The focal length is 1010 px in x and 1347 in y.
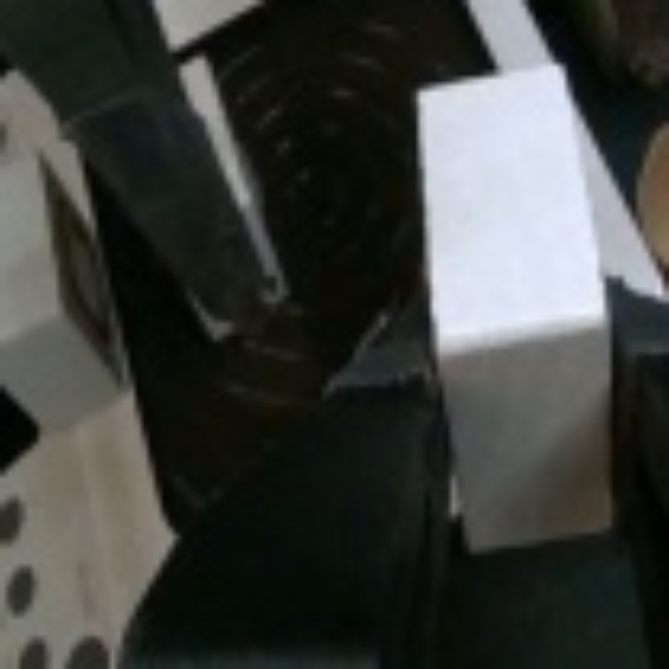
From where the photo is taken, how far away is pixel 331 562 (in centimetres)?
8.3

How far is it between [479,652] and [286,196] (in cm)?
12.9

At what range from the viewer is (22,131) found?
1.219ft

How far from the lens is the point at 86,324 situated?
31.1 cm

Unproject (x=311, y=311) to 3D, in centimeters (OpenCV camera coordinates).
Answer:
(-0.6, -0.6, 32.0)

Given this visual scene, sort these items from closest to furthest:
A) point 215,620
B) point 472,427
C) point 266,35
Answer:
point 215,620 < point 472,427 < point 266,35

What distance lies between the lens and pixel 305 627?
0.252ft

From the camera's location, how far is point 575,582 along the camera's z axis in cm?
28.5

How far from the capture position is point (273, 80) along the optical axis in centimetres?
36.1

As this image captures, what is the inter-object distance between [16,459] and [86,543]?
0.113 ft

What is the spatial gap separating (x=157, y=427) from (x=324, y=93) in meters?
0.104

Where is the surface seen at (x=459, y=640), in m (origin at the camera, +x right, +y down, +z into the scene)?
(0.036, 0.064, 0.286)

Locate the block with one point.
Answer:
(504, 299)

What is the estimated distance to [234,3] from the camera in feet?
1.224

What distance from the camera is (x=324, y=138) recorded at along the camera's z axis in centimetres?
34.6

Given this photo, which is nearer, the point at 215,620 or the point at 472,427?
the point at 215,620

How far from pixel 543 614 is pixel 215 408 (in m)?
0.107
